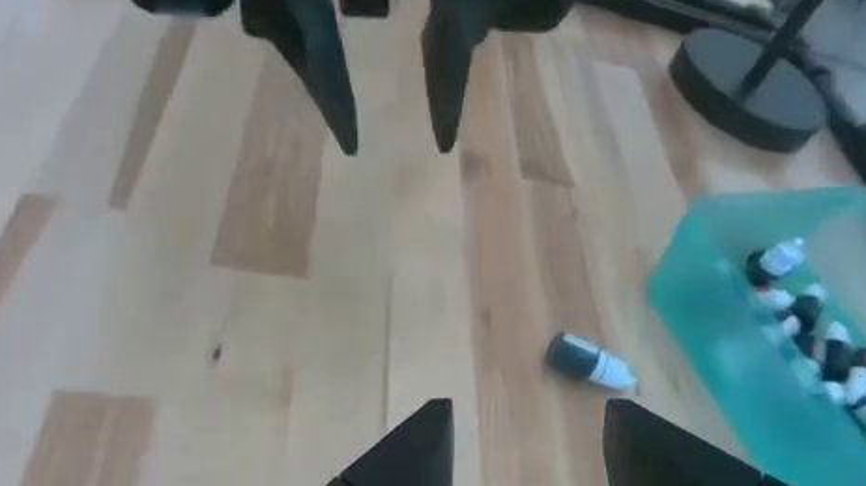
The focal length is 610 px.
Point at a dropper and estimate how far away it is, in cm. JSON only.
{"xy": [591, 359], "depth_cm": 31.4}
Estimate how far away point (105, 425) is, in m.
0.238
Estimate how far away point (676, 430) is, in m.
0.091
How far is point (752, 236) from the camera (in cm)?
40.6
